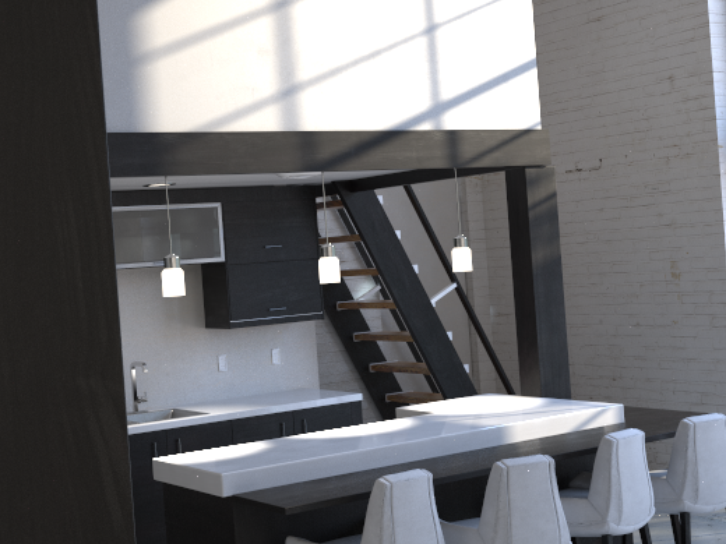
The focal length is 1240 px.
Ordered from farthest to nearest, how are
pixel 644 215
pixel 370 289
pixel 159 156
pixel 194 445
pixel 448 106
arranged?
pixel 370 289, pixel 644 215, pixel 194 445, pixel 448 106, pixel 159 156

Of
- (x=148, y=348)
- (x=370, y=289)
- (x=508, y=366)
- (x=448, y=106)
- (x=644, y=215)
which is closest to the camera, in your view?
(x=448, y=106)

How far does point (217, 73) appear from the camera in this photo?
18.4ft

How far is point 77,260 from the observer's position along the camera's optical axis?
43.7 inches

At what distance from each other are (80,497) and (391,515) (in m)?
3.71

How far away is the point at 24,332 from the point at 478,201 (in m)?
9.16

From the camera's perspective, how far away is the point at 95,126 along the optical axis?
1124 mm

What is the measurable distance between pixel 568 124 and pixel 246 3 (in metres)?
4.17

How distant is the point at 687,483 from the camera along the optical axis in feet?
18.9

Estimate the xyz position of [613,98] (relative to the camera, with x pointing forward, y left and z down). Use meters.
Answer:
(8.97, -1.77, -1.24)

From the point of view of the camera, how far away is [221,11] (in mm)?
5631

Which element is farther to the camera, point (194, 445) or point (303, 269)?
point (303, 269)

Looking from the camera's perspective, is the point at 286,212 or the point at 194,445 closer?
the point at 194,445

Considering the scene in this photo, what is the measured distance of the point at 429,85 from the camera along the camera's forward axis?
6.34 meters

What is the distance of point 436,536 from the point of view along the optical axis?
15.9 feet

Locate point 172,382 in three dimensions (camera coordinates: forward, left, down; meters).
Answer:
(8.01, 1.24, 0.72)

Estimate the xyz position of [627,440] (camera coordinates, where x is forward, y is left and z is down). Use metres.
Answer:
(5.47, -1.14, 0.73)

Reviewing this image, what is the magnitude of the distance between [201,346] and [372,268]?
4.46 ft

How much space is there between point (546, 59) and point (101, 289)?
8.66m

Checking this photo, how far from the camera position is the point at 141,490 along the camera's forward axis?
7130mm

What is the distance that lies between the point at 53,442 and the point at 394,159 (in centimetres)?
514

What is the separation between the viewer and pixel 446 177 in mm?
7420

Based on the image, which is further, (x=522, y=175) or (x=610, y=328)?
(x=610, y=328)
